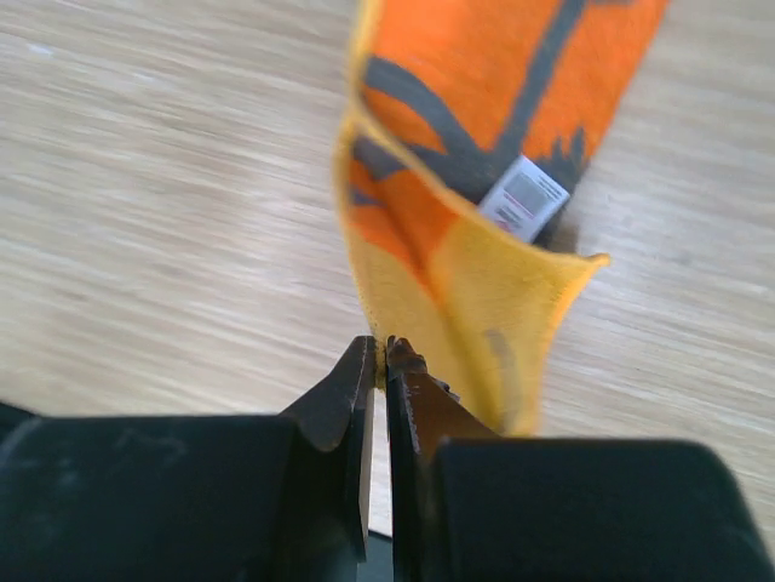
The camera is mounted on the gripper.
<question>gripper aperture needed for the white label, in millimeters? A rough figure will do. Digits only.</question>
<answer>32</answer>
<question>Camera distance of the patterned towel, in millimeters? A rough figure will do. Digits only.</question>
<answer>228</answer>
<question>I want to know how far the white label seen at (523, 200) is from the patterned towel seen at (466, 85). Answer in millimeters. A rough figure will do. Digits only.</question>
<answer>63</answer>
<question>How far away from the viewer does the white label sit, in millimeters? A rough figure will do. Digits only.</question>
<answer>238</answer>
